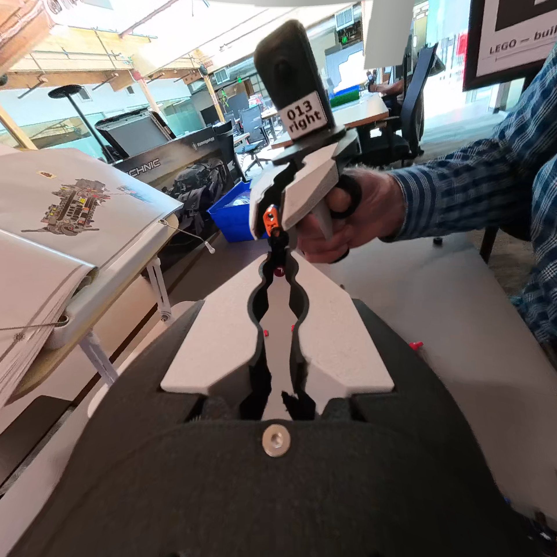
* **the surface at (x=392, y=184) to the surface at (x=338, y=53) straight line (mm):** 6222
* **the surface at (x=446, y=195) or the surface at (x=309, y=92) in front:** surface at (x=309, y=92)
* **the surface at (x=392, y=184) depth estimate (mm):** 251
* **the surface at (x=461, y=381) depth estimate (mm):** 231
